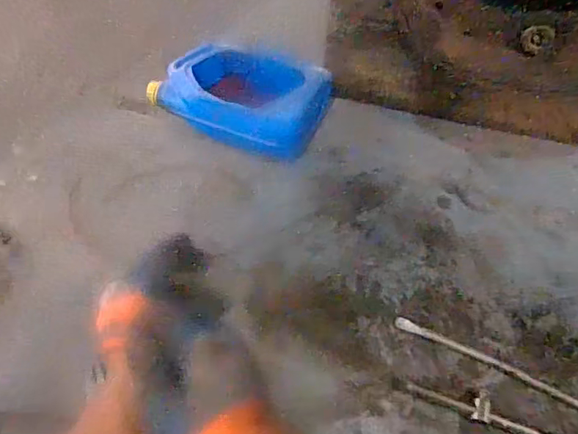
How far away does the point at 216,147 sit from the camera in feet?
2.918

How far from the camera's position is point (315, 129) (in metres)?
0.841

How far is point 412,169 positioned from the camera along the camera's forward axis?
745mm

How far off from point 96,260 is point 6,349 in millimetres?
186

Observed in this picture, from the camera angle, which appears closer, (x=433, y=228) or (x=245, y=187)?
(x=433, y=228)

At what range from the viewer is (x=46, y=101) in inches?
38.50

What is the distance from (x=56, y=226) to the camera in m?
0.839

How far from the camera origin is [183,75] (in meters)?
0.886

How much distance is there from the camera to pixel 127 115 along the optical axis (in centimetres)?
101.1

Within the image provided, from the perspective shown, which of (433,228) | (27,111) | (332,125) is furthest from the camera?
(27,111)

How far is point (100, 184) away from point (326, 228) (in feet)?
1.347

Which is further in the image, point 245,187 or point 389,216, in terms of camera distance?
point 245,187

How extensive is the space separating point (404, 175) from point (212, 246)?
1.132 feet

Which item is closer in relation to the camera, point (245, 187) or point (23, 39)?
point (245, 187)

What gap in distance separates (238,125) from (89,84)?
37.8 centimetres

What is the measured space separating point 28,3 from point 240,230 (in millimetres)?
637

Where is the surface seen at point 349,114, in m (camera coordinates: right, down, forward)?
(0.095, -0.164, 0.807)

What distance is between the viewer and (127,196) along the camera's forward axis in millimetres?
878

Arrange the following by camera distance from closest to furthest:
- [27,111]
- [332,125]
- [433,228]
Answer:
[433,228] → [332,125] → [27,111]

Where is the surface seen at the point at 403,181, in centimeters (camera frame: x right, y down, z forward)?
(16.6, -5.3, 75.1)

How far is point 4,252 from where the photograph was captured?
2.650 ft

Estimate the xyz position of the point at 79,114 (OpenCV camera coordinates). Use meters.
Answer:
(-0.431, -0.210, 0.998)

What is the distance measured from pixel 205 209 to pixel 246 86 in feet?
0.752
